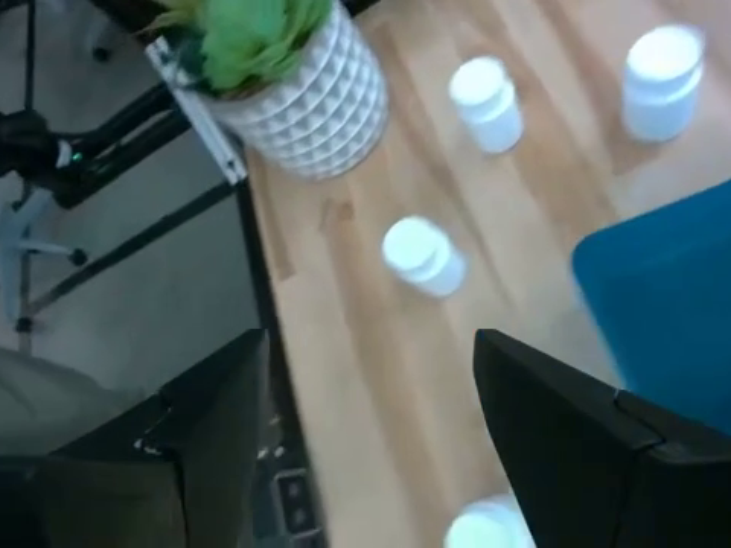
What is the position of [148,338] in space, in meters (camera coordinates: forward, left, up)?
(1.670, 0.749, -0.223)

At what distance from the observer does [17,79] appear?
8.729 feet

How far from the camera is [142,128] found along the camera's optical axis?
1.945 feet

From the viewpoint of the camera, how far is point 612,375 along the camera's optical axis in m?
0.319

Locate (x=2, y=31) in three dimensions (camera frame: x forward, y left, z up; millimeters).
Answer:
(2919, 2256, 1510)

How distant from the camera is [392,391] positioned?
37.9 centimetres

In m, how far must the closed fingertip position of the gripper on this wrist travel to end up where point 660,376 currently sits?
0.265

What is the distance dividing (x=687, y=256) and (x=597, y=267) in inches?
2.41

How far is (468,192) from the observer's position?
39.7 cm

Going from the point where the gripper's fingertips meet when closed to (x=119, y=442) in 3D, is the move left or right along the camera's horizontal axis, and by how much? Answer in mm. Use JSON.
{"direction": "left", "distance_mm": 34}

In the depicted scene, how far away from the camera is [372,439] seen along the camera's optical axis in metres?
0.374

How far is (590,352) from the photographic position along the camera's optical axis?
32.8 centimetres

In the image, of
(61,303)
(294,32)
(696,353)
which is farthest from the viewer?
(61,303)

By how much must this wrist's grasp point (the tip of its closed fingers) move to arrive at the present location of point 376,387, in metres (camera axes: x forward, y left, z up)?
(0.275, -0.004, -0.069)

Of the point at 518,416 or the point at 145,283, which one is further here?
the point at 145,283

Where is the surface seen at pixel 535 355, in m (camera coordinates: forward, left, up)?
(0.092, -0.030, -0.015)

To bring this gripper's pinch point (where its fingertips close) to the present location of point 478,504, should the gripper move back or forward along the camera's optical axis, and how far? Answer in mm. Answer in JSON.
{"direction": "forward", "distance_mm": 177}

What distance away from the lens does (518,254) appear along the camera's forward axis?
366 mm

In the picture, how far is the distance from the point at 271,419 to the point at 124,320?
5.083 feet

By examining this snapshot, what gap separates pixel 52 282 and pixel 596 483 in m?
2.319

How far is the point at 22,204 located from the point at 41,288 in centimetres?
40.4

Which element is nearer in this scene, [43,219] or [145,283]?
[145,283]

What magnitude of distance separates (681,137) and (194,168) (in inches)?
66.81

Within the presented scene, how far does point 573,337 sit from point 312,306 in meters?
0.206

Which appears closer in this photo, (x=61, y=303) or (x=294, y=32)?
(x=294, y=32)

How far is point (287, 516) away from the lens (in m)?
0.332

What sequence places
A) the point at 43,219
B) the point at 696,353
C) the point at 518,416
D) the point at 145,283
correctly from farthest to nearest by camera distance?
1. the point at 43,219
2. the point at 145,283
3. the point at 696,353
4. the point at 518,416
